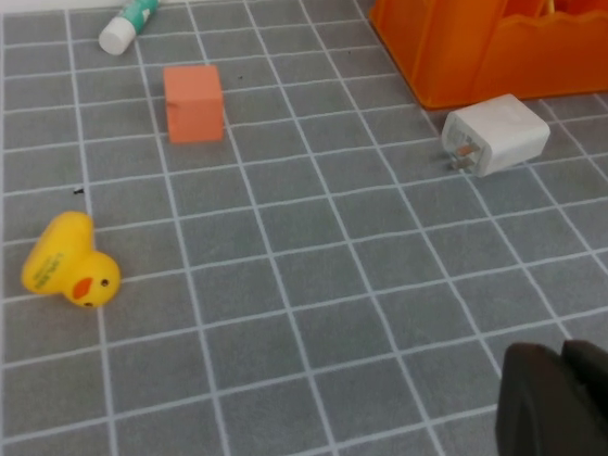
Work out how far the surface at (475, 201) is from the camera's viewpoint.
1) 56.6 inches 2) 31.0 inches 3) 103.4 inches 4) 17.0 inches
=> 4
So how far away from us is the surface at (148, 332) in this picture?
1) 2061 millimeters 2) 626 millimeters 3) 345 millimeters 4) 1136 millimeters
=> 3
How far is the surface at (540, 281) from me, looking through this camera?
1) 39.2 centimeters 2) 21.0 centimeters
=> 1
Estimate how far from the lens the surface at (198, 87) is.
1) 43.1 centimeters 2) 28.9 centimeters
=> 1
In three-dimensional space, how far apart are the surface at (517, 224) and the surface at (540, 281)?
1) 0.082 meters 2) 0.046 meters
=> 2
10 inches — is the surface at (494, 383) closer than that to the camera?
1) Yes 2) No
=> 2
